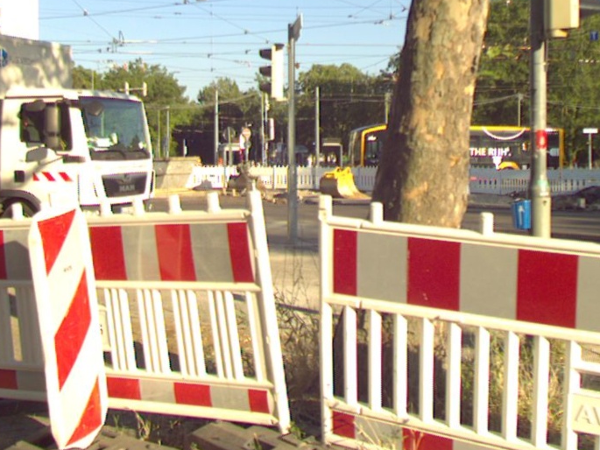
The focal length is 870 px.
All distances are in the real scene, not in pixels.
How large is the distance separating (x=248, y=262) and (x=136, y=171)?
2.87m

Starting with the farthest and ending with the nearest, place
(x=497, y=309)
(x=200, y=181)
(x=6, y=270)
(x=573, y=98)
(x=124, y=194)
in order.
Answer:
(x=573, y=98), (x=200, y=181), (x=124, y=194), (x=6, y=270), (x=497, y=309)

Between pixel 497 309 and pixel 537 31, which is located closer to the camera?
pixel 497 309

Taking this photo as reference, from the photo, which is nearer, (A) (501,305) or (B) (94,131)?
(A) (501,305)

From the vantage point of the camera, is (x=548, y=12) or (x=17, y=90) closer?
(x=17, y=90)

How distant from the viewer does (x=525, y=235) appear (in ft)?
58.6

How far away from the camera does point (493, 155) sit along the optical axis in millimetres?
49064

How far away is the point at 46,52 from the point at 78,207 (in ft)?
11.2

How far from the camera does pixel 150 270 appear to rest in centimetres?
1139

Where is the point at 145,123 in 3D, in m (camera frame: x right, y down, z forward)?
(-2.65, -1.69, 14.76)

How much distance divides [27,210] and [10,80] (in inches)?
87.5

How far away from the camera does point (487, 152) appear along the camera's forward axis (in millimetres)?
48704

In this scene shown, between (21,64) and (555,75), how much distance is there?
2656 inches

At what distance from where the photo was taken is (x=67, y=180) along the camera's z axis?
12.8 m

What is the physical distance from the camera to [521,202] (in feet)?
93.7

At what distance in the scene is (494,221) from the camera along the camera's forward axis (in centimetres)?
2123

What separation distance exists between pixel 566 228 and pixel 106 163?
10607 mm

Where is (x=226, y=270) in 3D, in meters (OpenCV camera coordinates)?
(-0.98, 0.56, 11.43)

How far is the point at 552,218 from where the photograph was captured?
73.6 feet

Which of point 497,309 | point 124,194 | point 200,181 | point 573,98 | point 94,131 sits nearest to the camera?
point 497,309

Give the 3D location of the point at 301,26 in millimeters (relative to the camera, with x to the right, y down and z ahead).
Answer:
(16, -2932, 13133)

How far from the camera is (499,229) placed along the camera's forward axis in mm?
19370

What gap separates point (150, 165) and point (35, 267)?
347 cm
